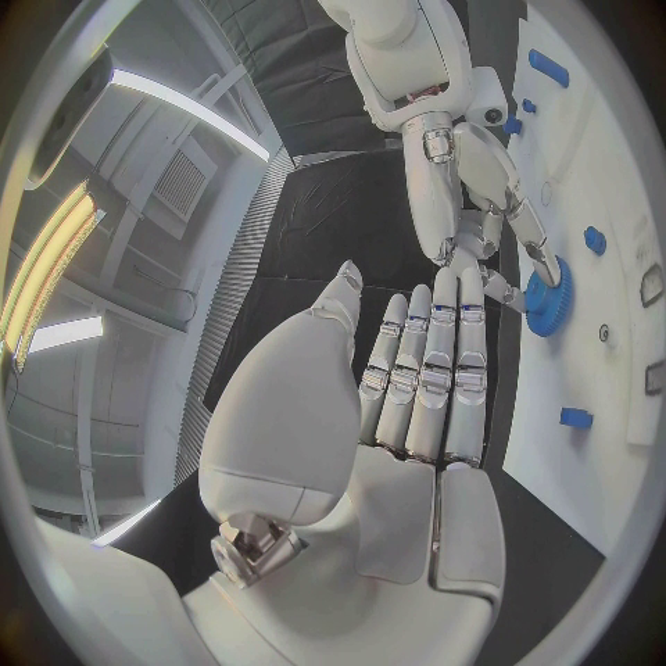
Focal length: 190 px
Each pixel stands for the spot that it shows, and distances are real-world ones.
Compute the norm of the vector from the spot at pixel x=274, y=305 to the spot at pixel x=335, y=231. 0.454 meters
Work out how far the spot at pixel x=322, y=139 is from the spot at pixel x=360, y=343. 1.157 meters
Find the distance between the spot at pixel x=255, y=297 and the camera. 1.064 meters
How far off is the spot at pixel x=322, y=139 from whoever took this picture? 1.022 meters
Give the depth of the spot at pixel x=335, y=231 relative to the camera. 0.919 meters
From this vantage point, how far off is the spot at pixel x=360, y=343? 0.736 meters
